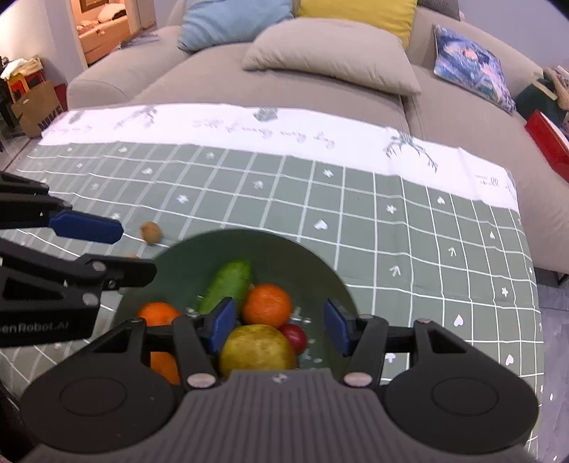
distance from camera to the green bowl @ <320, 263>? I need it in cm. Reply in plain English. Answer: The distance between the lens and the green bowl @ <320, 263> is 21.6 centimetres.
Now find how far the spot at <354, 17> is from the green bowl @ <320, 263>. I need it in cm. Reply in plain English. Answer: The segment joining the green bowl @ <320, 263> and the spot at <354, 17> has a length of 95.6 centimetres.
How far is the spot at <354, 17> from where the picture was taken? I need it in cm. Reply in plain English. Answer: The spot at <354, 17> is at a depth of 67.3 centimetres.
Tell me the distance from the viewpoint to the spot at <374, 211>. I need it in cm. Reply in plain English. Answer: The estimated depth of the spot at <374, 211> from the camera is 34.8 centimetres.
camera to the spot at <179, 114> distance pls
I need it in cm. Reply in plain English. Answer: The range from the camera to the spot at <179, 114> is 49.1 centimetres.
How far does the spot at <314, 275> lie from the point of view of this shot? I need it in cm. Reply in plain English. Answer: The spot at <314, 275> lies at roughly 22.4 centimetres from the camera.
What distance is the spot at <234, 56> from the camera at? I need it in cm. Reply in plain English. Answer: The camera depth at the spot at <234, 56> is 67.0 centimetres.
